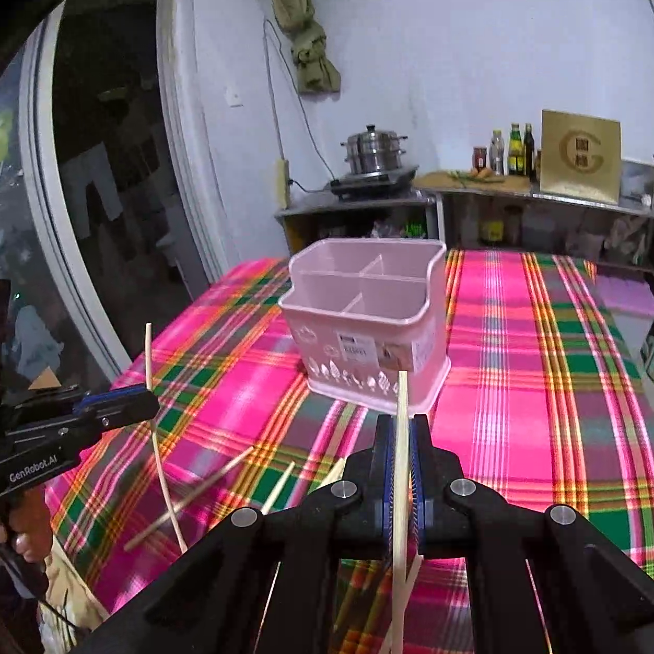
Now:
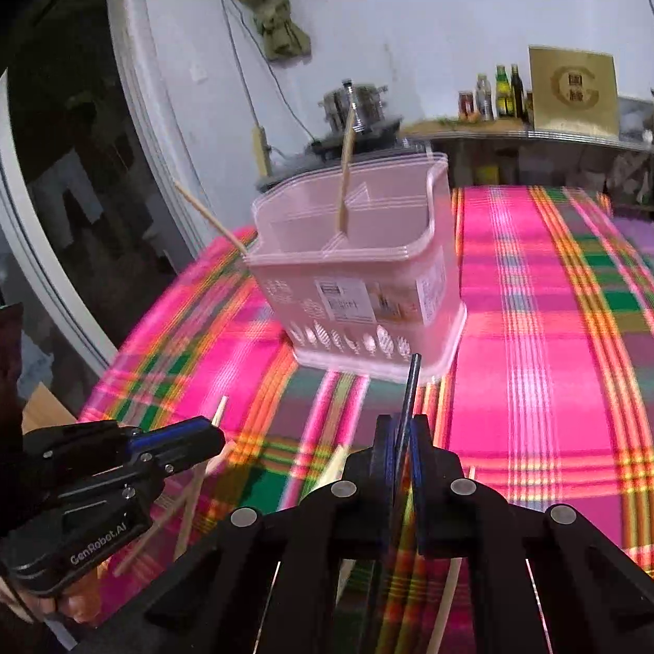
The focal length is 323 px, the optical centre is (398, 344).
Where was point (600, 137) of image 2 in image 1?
[600, 201]
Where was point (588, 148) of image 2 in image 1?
[589, 210]
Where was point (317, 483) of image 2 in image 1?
[318, 484]
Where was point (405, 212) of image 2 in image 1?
[409, 285]
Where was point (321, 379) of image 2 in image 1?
[329, 405]
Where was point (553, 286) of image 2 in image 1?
[525, 347]
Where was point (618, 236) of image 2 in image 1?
[593, 306]
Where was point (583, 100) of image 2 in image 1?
[588, 165]
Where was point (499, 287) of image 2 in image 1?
[480, 345]
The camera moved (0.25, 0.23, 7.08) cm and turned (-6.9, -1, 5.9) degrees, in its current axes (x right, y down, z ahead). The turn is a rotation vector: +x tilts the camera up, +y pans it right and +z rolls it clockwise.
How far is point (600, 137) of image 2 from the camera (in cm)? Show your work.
Same point in image 1: (600, 201)
Lens distortion: too large to triangulate
Estimated depth ≈ 73.2 cm
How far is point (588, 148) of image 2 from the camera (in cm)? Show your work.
Same point in image 1: (589, 210)
Lens distortion: too large to triangulate
Estimated depth ≈ 100.6 cm
